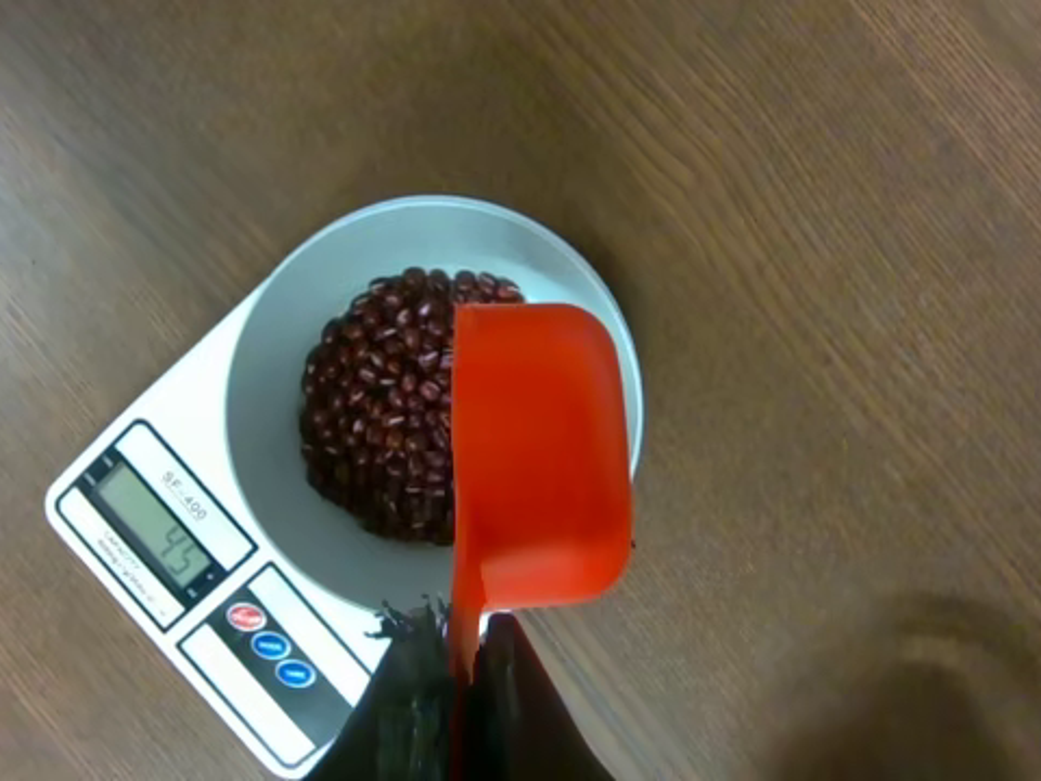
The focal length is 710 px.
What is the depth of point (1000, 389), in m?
0.278
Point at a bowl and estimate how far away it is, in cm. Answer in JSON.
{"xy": [267, 346], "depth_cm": 21.5}
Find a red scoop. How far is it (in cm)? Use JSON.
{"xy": [532, 469], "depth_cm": 9.6}
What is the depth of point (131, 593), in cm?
27.6
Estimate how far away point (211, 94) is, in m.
0.286
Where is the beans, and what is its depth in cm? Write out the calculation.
Location: (371, 424)
Endpoints: (358, 520), (431, 270)
Span in pixels = √((431 - 358)² + (520 - 270)²) = 260 px
Actual span ≈ 8.8 cm
Depth = focal length · actual span / span in pixels = 710 · 8.8 / 260 = 24.0 cm
